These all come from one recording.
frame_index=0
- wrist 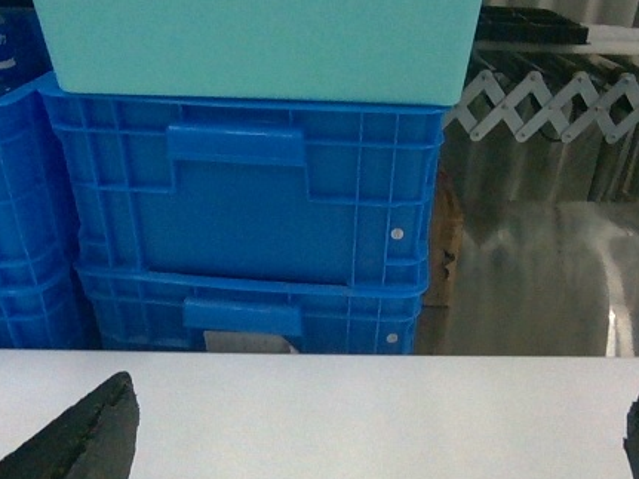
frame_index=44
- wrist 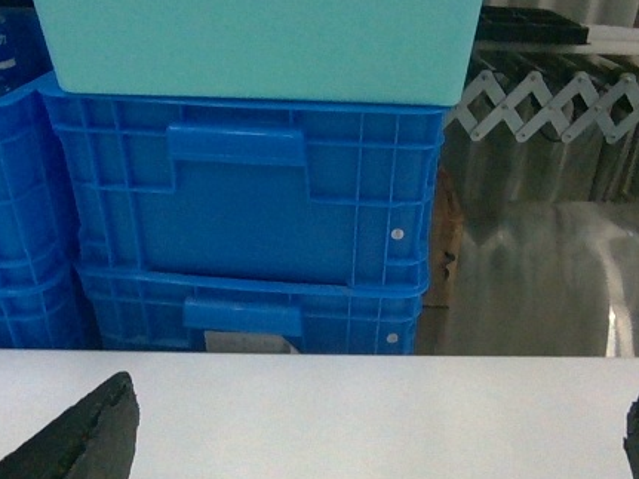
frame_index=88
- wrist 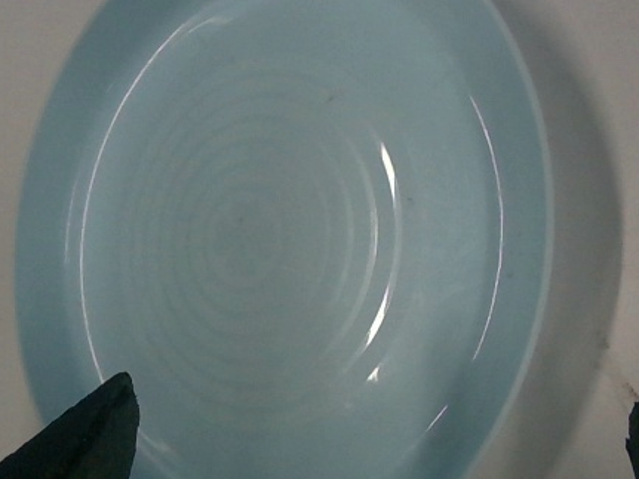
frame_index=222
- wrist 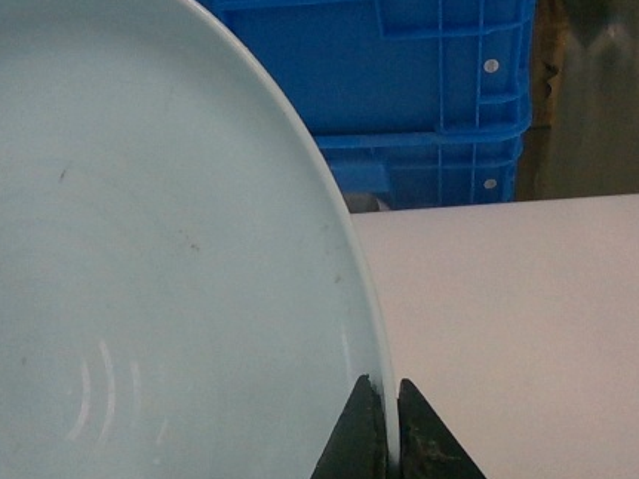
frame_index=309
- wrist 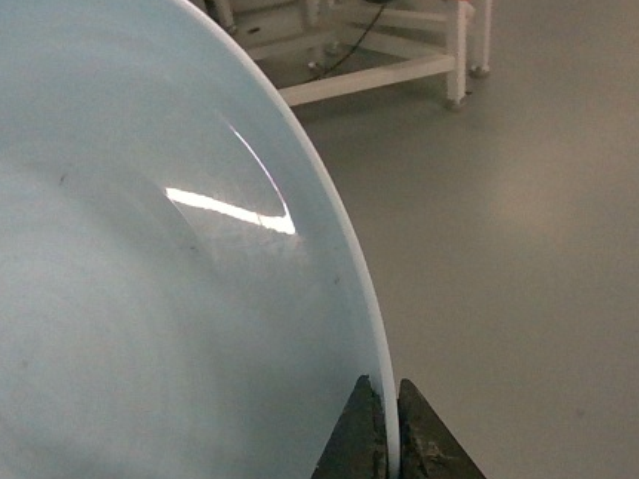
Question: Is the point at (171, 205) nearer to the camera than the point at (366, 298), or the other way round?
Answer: point at (366, 298)

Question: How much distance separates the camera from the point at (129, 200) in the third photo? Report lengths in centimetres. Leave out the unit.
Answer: 20.6

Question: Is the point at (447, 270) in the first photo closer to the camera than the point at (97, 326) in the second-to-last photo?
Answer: No.

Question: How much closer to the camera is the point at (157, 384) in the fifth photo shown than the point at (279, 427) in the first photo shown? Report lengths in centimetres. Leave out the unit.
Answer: 31.4

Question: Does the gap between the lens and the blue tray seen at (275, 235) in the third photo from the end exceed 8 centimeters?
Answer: Yes.

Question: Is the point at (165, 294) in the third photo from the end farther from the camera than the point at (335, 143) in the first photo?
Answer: No.

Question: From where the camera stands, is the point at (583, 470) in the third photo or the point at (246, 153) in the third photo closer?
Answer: point at (583, 470) in the third photo

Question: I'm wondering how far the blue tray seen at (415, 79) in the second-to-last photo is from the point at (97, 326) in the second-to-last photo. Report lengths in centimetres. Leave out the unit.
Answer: 35.2

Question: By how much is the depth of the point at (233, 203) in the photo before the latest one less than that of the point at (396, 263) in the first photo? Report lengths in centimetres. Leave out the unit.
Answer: 38.9

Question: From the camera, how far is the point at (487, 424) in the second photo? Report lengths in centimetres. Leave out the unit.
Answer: 44.5

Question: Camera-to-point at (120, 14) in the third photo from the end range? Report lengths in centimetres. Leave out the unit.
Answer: 20.6

